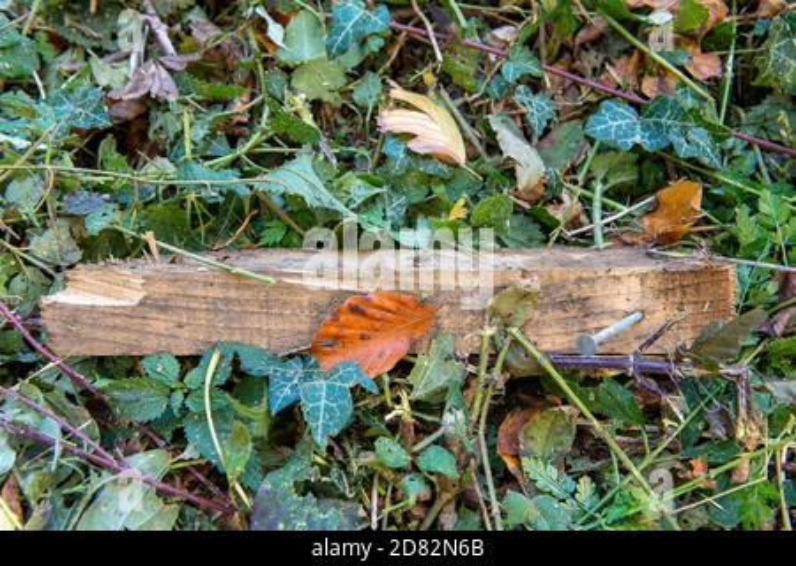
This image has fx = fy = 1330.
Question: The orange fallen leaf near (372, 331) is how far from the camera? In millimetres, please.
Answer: 703

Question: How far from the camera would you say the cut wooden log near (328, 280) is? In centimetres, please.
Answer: 70.2

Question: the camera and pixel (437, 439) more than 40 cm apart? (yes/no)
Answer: yes

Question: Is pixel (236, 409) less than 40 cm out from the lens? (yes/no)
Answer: no

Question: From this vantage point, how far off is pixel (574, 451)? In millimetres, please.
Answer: 727

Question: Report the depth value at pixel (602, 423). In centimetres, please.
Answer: 72.2

